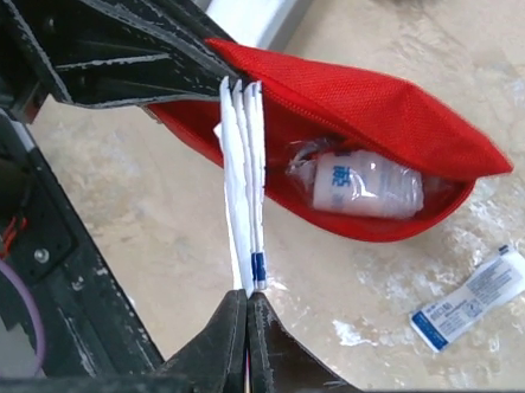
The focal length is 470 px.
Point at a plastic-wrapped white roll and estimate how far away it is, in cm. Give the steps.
Pixel: (359, 182)
Opposite edges: (315, 180), (422, 187)
Apparent span = √((422 - 315)² + (187 - 180)²) = 107 px
Physical span ≈ 5.0 cm
Distance = focal length · physical span / apparent span = 470 · 5.0 / 107 = 22.0 cm
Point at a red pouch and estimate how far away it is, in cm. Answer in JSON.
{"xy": [378, 111], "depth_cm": 17.6}
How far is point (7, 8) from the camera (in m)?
0.16
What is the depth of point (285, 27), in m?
0.38
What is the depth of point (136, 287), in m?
0.42
